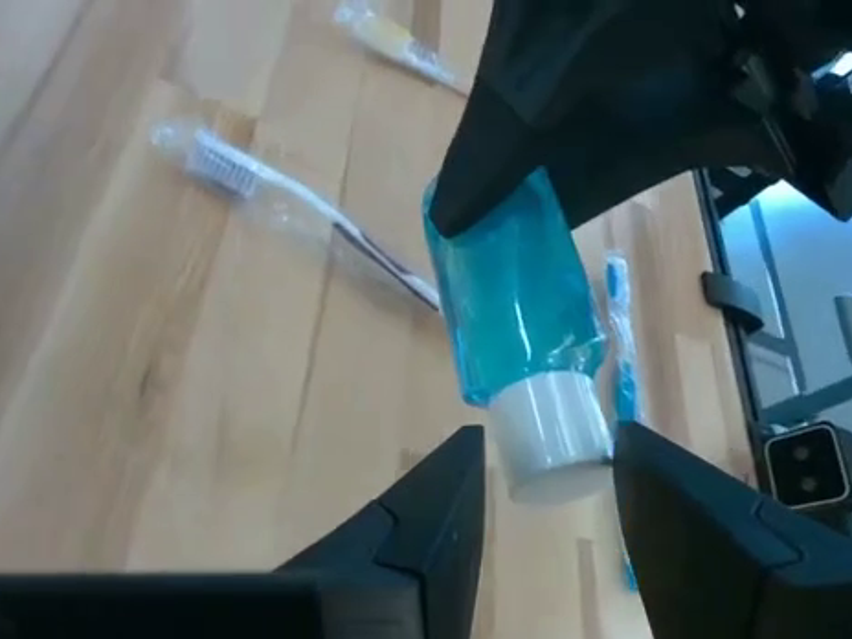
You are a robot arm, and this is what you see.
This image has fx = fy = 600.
Is the white cap small enough across to fit a 0.8 centimeters opening?
no
How far from the camera would you say the white cap is? Round it.
roughly 10 centimeters
